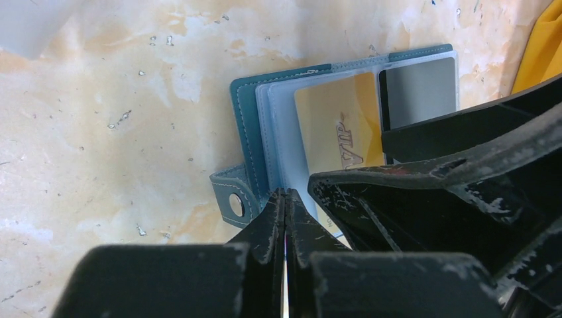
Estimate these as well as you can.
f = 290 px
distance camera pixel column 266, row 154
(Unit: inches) 5.7 inches.
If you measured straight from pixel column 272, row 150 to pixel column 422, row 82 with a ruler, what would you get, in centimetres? 11.3 centimetres.
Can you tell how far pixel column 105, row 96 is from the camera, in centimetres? 11.9 centimetres.
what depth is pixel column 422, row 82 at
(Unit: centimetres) 18.5 centimetres.
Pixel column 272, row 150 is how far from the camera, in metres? 0.145 metres.
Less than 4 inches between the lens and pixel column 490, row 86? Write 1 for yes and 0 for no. 0
